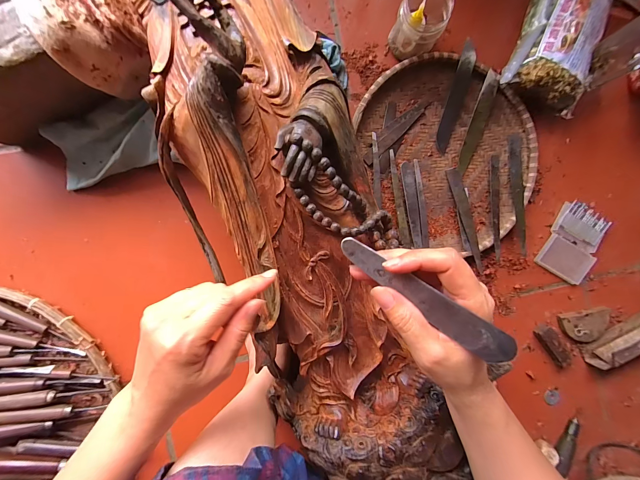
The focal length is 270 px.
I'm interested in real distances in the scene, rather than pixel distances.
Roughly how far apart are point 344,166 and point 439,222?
0.315 meters

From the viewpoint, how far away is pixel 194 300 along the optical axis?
0.202 metres

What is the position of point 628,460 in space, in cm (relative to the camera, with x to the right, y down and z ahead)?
(61.4, 43.9, 53.8)

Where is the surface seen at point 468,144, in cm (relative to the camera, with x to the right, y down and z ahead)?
(26.5, -17.1, 48.2)

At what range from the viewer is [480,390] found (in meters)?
0.207

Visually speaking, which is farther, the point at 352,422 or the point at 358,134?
the point at 358,134

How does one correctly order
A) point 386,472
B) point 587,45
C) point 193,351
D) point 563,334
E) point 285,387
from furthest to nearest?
point 563,334 → point 587,45 → point 285,387 → point 386,472 → point 193,351

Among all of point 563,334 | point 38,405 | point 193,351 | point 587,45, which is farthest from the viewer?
point 563,334

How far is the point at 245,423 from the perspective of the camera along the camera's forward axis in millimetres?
281

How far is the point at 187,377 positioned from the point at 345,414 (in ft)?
0.622

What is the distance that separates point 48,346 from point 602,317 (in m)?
0.974

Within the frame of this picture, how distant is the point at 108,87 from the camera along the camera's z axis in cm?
34.7

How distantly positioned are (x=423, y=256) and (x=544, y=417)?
0.594 metres

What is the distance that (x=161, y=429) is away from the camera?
20.5cm

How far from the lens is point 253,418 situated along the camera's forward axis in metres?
0.296

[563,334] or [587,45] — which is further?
[563,334]

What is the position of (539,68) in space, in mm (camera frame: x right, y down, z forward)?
(354, -277, 437)

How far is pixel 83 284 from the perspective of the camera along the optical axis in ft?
1.432

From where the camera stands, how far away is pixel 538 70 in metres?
0.437

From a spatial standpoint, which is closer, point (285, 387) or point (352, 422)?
point (352, 422)

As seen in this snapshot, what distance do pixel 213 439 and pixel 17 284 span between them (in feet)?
1.419

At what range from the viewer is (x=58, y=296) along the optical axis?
0.432 m

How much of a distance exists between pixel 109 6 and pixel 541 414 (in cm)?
90.0
